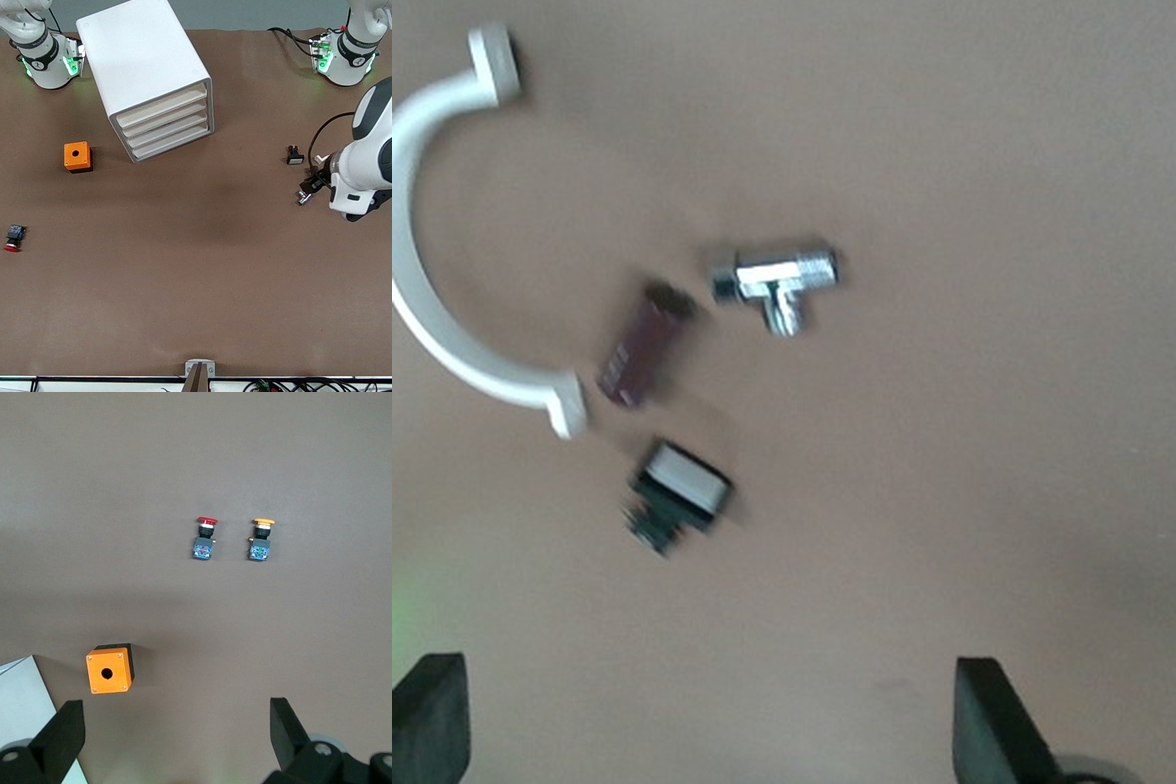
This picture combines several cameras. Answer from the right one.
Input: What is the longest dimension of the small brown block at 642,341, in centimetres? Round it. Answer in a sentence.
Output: At its longest, the small brown block at 642,341 measures roughly 7 centimetres.
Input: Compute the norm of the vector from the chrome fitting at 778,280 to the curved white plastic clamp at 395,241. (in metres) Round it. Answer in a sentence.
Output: Between the chrome fitting at 778,280 and the curved white plastic clamp at 395,241, the distance is 0.20 metres.
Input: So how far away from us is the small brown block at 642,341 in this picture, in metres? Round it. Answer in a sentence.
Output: The small brown block at 642,341 lies at roughly 0.40 metres from the camera.
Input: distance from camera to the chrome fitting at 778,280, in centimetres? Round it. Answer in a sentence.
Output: The depth of the chrome fitting at 778,280 is 38 centimetres.
